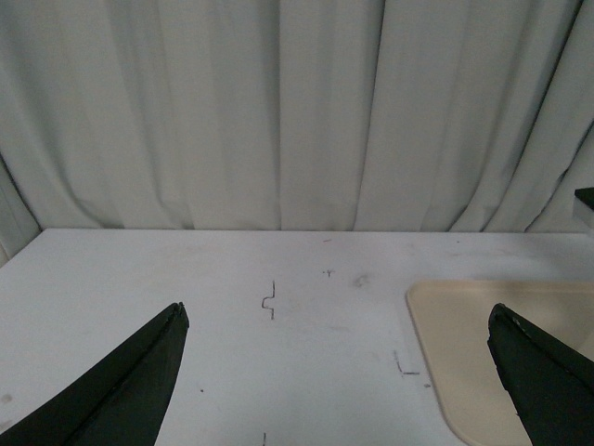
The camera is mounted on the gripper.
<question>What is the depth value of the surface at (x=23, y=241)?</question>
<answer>Looks like 58.4 cm.</answer>
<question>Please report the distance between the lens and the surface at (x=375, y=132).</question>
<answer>Roughly 50.1 cm.</answer>
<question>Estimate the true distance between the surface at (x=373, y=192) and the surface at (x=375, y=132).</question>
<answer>They're about 10.0 cm apart.</answer>
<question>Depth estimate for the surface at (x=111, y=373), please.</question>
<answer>Its depth is about 7.2 cm.</answer>
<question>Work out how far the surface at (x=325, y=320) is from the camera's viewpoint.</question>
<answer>Its depth is about 44.8 cm.</answer>
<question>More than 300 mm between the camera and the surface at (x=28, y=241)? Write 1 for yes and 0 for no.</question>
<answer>1</answer>
